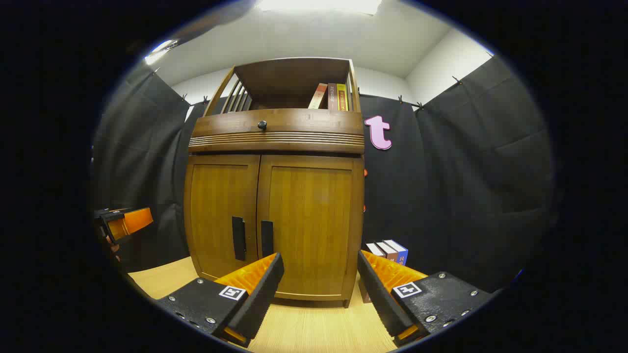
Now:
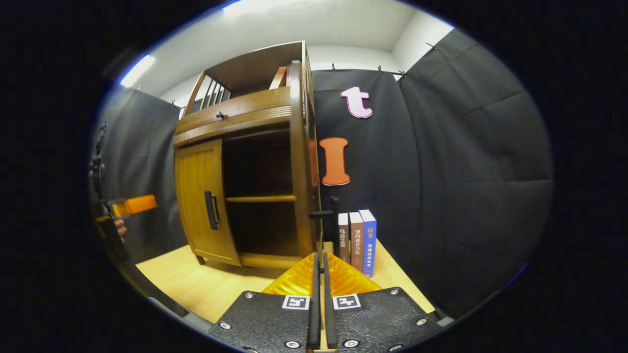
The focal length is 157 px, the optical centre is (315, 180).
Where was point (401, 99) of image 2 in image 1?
[417, 133]
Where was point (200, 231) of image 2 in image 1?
[214, 255]
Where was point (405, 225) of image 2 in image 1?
[409, 253]
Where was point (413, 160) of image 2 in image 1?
[423, 193]
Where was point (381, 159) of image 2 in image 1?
[396, 191]
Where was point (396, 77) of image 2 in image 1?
[414, 109]
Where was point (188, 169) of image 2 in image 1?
[205, 182]
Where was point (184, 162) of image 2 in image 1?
[201, 172]
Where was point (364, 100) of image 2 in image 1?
[385, 131]
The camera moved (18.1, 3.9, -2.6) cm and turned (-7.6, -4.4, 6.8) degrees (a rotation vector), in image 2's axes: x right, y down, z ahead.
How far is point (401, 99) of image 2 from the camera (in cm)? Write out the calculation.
In image 1: (417, 133)
Lens distortion: too large to triangulate
Depth by eye ≈ 87.4 cm
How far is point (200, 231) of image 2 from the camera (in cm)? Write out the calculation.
In image 1: (214, 255)
Lens distortion: too large to triangulate
Depth by eye ≈ 46.9 cm
